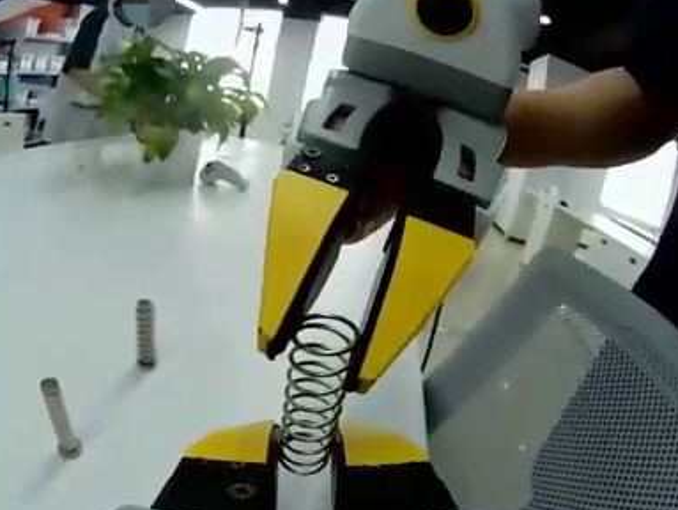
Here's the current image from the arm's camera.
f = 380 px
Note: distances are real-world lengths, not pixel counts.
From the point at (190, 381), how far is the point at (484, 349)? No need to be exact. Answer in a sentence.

It's about 24 centimeters.

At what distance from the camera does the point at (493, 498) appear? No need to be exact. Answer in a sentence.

The camera is 21 centimeters from the point at (493, 498).

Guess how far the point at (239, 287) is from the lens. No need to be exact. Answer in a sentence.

The depth is 41 centimeters.

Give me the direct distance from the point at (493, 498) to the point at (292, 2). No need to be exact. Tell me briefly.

Around 555 centimeters.

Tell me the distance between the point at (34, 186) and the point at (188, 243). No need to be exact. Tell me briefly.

Close to 44 centimeters.

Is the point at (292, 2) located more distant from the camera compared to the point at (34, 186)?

Yes.

